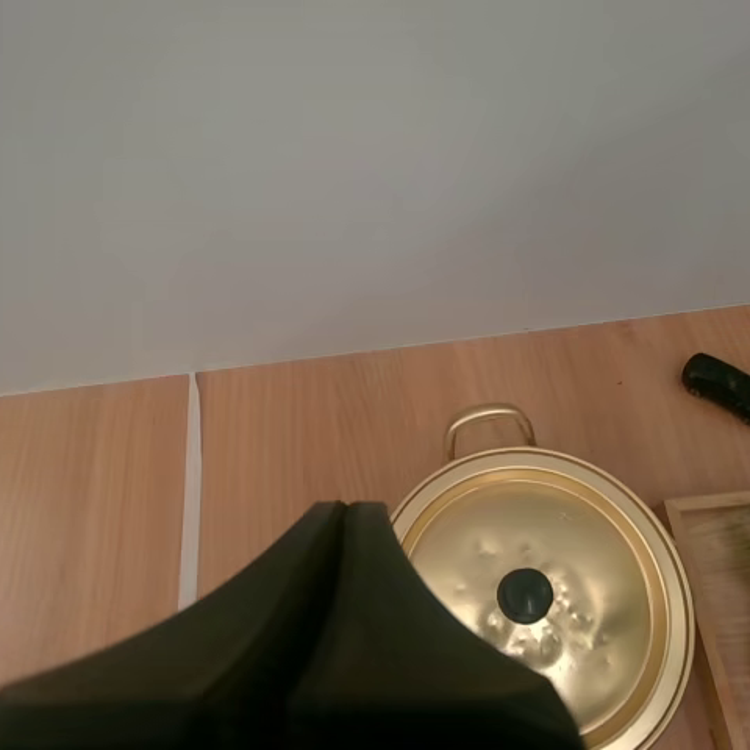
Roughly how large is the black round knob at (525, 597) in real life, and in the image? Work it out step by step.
Real size ≈ 2.7 cm
Edge pixels: (525, 569), (525, 624)
Apparent size = 624 - 569 = 55 px
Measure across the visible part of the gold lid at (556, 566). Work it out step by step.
Real size ≈ 16.4 cm
Edge pixels: (450, 464), (682, 689)
Apparent size = sqrt((682 - 450)^2 + (689 - 464)^2) = 323 px
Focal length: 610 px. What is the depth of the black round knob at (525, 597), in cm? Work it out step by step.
Distance = focal length * real size / apparent size = 610 * 2.7 / 55 = 29.9 cm
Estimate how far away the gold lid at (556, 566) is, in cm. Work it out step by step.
Distance = focal length * real size / apparent size = 610 * 16.4 / 323 = 31.0 cm
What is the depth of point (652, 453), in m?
0.429
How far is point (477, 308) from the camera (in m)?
0.443
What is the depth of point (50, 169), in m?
0.287
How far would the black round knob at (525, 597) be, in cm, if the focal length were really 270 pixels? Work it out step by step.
Distance = focal length * real size / apparent size = 270 * 2.7 / 55 = 13.3 cm
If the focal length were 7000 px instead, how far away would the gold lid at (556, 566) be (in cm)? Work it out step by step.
Distance = focal length * real size / apparent size = 7000 * 16.4 / 323 = 355.4 cm
